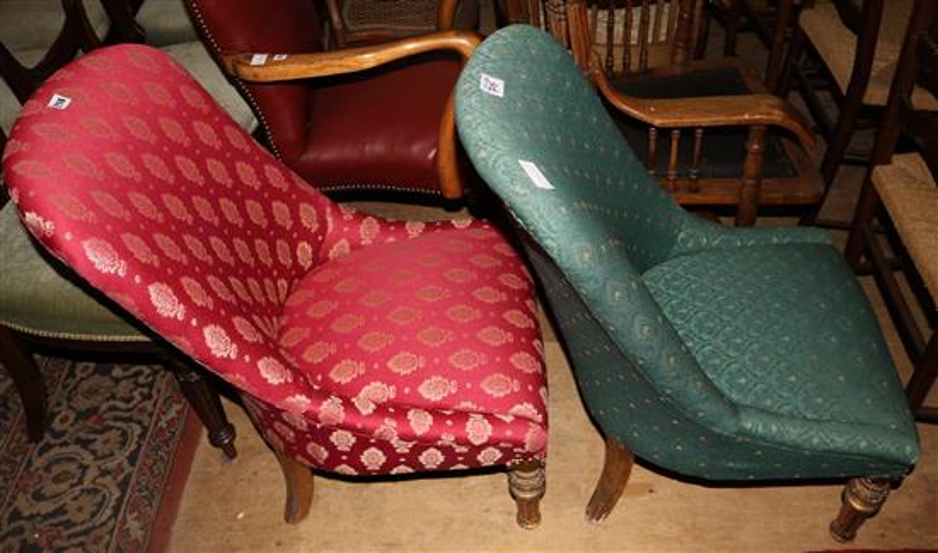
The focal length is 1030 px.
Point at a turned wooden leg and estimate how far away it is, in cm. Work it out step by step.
Pixel: (205, 407)
Edges: (176, 360), (236, 456)
Size in pixels = √((236 − 176)² + (456 − 360)²) = 113 px
True size ≈ 22.8 cm
Depth = focal length × true size / size in pixels = 1030 × 22.8 / 113 = 207.8 cm
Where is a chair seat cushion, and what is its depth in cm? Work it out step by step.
Pixel: (423, 347)
Edges: (294, 292), (543, 398)
Size in pixels = √((543 − 294)² + (398 − 292)²) = 271 px
True size ≈ 46.5 cm
Depth = focal length × true size / size in pixels = 1030 × 46.5 / 271 = 176.7 cm
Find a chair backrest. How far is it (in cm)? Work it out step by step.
Pixel: (585, 227)
Edges: (497, 33), (691, 470)
Size in pixels = √((691 − 497)² + (470 − 33)²) = 478 px
True size ≈ 71.2 cm
Depth = focal length × true size / size in pixels = 1030 × 71.2 / 478 = 153.4 cm
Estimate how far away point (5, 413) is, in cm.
238.5
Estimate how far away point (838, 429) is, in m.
1.638
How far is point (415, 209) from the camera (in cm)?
280.9
